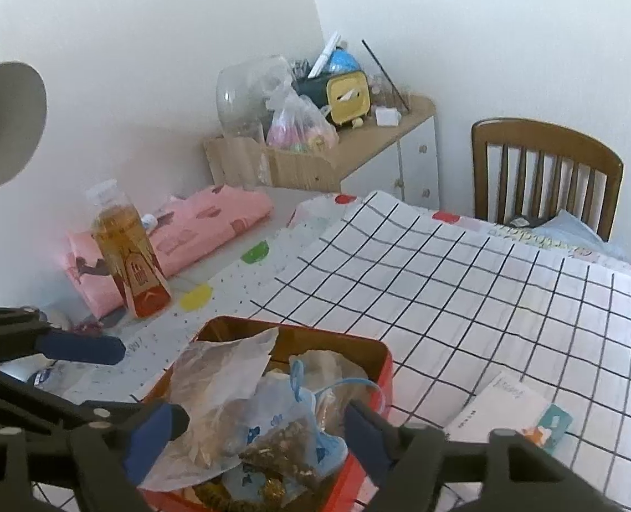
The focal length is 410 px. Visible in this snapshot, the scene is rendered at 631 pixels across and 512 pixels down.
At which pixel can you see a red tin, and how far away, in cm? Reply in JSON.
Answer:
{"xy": [381, 376], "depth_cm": 30.4}

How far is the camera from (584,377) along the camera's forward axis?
13.10 inches

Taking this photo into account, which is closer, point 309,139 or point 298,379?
point 298,379

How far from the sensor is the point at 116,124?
74.5cm

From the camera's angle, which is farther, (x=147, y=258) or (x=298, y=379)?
(x=147, y=258)

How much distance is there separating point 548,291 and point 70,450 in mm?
505

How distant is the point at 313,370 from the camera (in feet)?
1.119

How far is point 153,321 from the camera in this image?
1.689 feet

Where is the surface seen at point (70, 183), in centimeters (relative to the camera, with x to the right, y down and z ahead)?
(-46.5, -15.5, 69.0)

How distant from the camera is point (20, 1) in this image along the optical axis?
0.508m

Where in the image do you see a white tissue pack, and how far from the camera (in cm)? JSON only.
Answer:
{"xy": [507, 413], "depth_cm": 29.7}

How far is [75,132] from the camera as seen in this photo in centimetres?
67.7

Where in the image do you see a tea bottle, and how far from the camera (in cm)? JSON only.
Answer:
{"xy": [129, 260], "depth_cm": 48.4}

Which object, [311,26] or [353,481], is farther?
[311,26]

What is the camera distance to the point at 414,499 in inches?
2.39

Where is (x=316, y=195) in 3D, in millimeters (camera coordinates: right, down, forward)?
(2, -115, 772)

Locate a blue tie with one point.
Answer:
(297, 378)

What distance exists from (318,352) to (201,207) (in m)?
0.512

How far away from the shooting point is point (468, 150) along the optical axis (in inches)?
46.81

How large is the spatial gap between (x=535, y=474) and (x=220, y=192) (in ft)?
2.531
